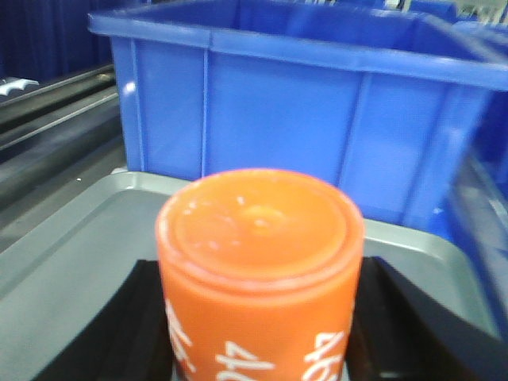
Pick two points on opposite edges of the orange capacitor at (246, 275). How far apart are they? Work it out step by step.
True size ≈ 4.1 cm
Edge pixels: (160, 275), (359, 275)
Size in the image = 359 - 160 = 199 px
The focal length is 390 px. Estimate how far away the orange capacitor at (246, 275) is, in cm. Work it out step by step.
Distance = focal length * true size / size in the image = 390 * 4.1 / 199 = 8.0 cm
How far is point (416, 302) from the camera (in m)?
0.083
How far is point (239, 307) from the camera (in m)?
0.072
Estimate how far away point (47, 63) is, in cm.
68.7
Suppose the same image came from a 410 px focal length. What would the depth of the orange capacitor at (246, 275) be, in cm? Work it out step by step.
Distance = focal length * true size / size in the image = 410 * 4.1 / 199 = 8.4 cm
